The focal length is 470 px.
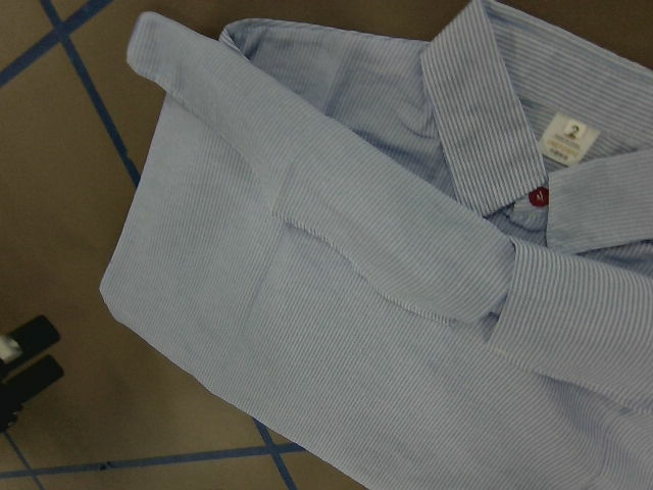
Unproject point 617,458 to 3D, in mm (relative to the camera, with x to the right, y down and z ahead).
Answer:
(178, 133, 289)

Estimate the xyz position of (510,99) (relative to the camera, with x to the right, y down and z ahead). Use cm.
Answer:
(9.7, -7.6, 25.0)

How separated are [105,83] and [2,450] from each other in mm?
511

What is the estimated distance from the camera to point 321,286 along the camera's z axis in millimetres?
335

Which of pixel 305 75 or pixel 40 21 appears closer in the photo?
pixel 305 75

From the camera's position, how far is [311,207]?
0.283 m

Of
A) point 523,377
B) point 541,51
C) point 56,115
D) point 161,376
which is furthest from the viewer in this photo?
point 161,376

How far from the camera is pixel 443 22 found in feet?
0.889

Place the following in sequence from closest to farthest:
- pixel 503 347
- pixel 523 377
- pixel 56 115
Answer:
pixel 503 347, pixel 523 377, pixel 56 115

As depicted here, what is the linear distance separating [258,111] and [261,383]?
20.8 cm

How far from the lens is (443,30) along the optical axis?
272mm

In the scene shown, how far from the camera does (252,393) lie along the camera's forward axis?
376mm

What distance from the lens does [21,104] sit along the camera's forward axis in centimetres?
39.1

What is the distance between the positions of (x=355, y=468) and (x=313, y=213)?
0.209 metres

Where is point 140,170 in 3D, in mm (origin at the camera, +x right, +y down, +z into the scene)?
(-147, -57, 370)

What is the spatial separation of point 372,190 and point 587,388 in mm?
167

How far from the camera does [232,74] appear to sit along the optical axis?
0.925ft

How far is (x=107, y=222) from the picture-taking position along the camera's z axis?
40.2cm

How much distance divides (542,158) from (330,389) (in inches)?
8.39

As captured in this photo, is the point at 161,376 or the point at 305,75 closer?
the point at 305,75

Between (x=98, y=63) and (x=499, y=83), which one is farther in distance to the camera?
(x=98, y=63)

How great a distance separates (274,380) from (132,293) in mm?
142

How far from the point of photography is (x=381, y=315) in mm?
321
